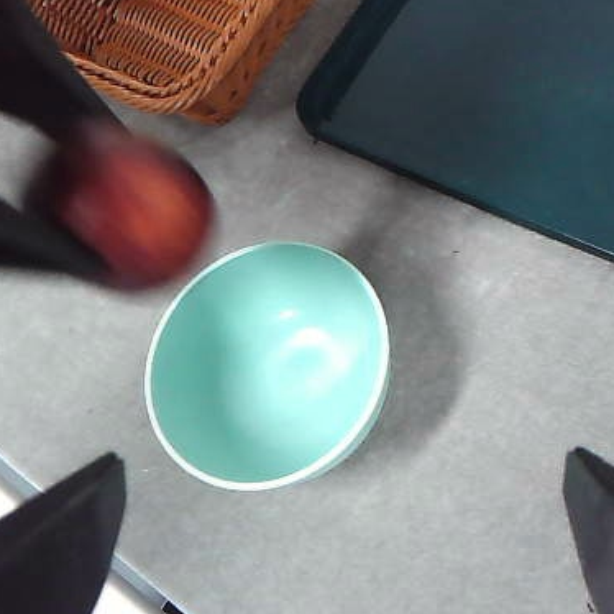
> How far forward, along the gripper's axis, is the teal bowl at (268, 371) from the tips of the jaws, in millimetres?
249 millimetres
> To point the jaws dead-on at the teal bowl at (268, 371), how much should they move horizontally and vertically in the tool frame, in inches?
1.6 inches to the left, then 4.3 inches down
